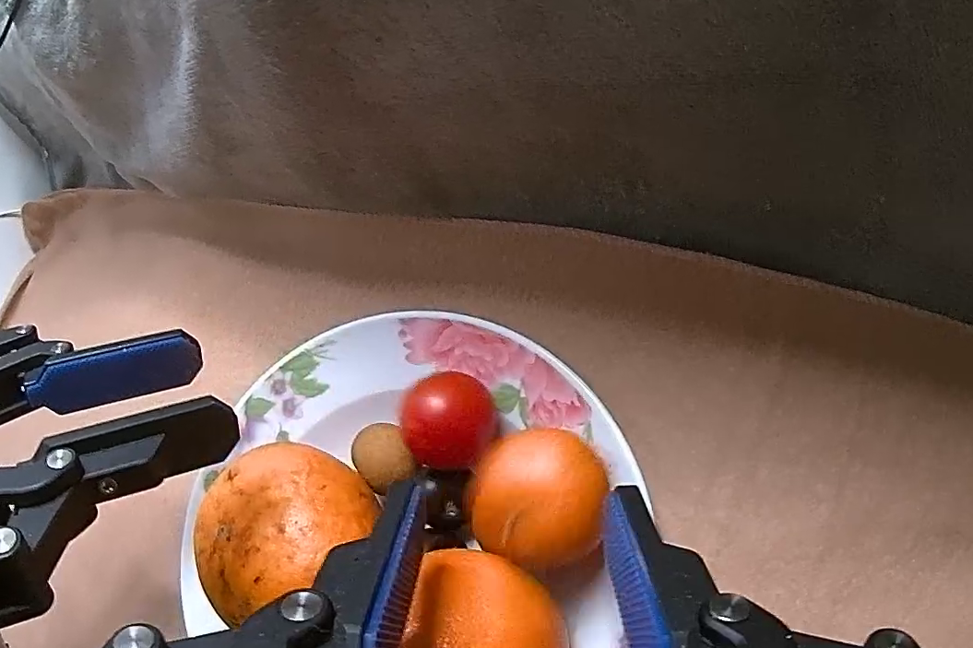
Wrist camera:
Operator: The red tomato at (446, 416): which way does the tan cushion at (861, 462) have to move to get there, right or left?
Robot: left
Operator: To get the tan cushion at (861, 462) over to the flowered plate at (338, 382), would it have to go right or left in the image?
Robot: left
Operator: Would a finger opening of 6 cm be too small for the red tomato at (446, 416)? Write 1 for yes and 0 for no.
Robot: 0
